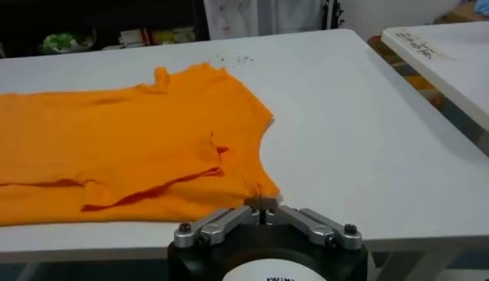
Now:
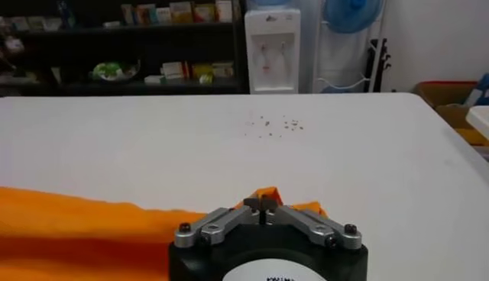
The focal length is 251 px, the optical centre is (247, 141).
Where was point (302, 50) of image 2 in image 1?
[261, 10]
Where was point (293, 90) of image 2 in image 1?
hidden
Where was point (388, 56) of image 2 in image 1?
[341, 11]
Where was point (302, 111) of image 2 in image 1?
[254, 49]
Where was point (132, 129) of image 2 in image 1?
[98, 75]
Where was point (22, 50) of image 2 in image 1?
out of view
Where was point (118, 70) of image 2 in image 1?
[71, 41]
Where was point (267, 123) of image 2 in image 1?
[222, 59]
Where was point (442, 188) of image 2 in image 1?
[358, 87]
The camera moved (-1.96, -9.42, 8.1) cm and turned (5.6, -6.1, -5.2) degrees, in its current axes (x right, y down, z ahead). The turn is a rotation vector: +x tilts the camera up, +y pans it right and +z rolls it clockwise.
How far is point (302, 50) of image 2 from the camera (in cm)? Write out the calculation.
Same point in image 1: (261, 10)
Lens distortion: small
Without the rotation = (261, 10) rotated by (-5.6, 6.1, 5.2) degrees = (297, 41)
Parallax in y = 41 − 50 = -9 px, too small to triangulate
Estimated depth ≈ 172.8 cm
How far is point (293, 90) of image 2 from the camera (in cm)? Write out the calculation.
Same point in image 1: hidden, so can't triangulate
Estimated depth ≈ 153.4 cm
